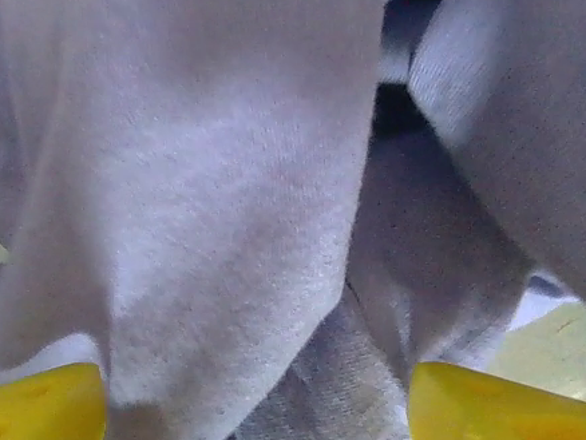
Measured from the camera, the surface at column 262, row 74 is 0.08 m away.
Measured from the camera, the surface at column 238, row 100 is 0.08 m away.
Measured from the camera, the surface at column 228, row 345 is 0.09 m away.
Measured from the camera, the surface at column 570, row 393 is 0.18 m away.
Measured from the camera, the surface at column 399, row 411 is 0.10 m away.
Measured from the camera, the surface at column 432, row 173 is 0.10 m away.
